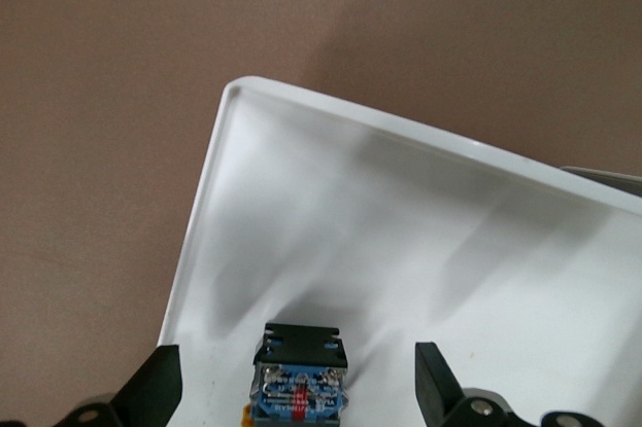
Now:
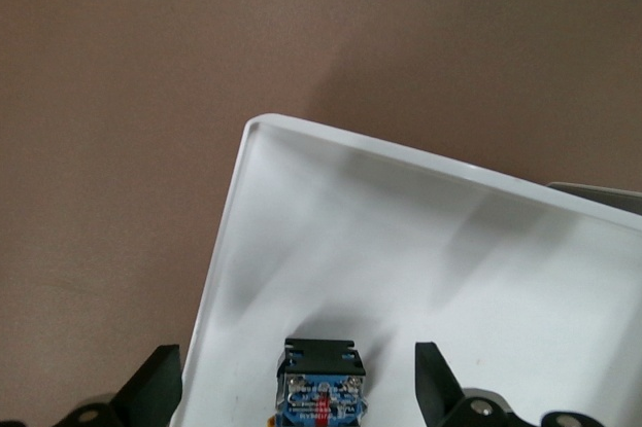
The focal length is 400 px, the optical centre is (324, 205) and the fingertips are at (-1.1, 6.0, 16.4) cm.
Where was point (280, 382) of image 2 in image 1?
[257, 371]
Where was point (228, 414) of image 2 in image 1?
[204, 398]
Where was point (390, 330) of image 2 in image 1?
[378, 321]
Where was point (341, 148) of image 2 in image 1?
[334, 119]
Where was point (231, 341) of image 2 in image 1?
[207, 323]
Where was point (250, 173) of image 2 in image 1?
[231, 143]
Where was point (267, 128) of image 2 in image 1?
[250, 93]
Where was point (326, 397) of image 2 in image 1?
[303, 389]
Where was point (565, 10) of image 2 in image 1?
out of view
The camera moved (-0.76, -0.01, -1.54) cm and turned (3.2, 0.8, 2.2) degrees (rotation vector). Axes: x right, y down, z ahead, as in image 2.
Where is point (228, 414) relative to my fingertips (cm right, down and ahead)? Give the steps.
Same point in image 1: (204, 398)
Lens distortion: small
Corrected for the turn = (204, 398) rotated by (-3.2, -0.8, -2.2) degrees = (202, 432)
Shift in x = 202 - 228 = -26 px
Pixels from centre = 202 - 324 = -122 px
Depth = (focal length × move right - pixels from centre × move ahead) / shift = (400 × (-0.76) - (-122) × (-1.54)) / (-26) = (-304 - 187.88) / (-26) = -491.88 / (-26) = 18.9 cm
Right of the camera = (x - centre x) × depth / focal length = (228 - 324) × 18.9 / 400 = -4.5 cm
Down from the camera = (y - centre y) × depth / focal length = (414 - 205) × 18.9 / 400 = 9.9 cm
Offset = (right, down, depth) - fingertips = (-4.5, 9.9, 18.9) - (-1.1, 6.0, 16.4) = (-3.4, 3.9, 2.5) cm
Between the fingers? no
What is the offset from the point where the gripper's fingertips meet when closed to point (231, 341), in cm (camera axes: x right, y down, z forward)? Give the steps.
Same point in image 1: (207, 323)
Lens distortion: small
Corrected for the turn = (207, 323) rotated by (-3.2, -0.8, -2.2) degrees = (204, 353)
Shift in x = 204 - 231 = -27 px
Pixels from centre = 204 - 324 = -120 px
Depth = (focal length × move right - pixels from centre × move ahead) / shift = (400 × (-0.76) - (-120) × (-1.54)) / (-27) = (-304 - 184.8) / (-27) = -488.8 / (-27) = 18.1 cm
Right of the camera = (x - centre x) × depth / focal length = (231 - 324) × 18.1 / 400 = -4.2 cm
Down from the camera = (y - centre y) × depth / focal length = (341 - 205) × 18.1 / 400 = 6.2 cm
Offset = (right, down, depth) - fingertips = (-4.2, 6.2, 18.1) - (-1.1, 6.0, 16.4) = (-3.1, 0.2, 1.7) cm
Between the fingers? no
